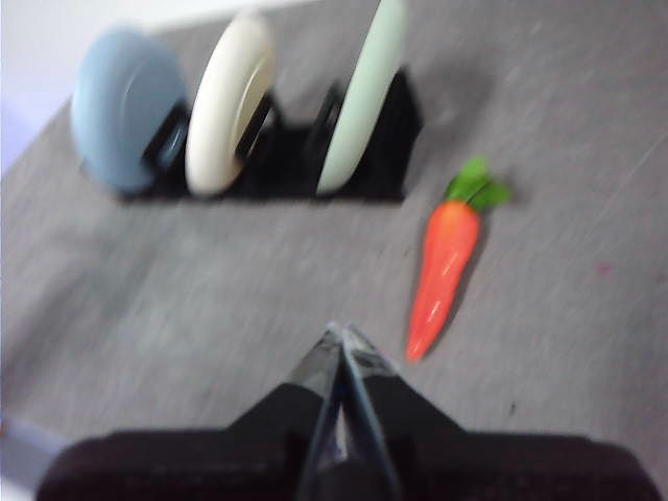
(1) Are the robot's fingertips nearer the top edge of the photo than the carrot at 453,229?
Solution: No.
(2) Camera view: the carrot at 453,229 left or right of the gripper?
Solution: Right.
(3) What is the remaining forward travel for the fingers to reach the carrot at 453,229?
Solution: 0.256m.
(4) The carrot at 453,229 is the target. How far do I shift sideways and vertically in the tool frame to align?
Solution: 0.093m to the right, 0.054m down.
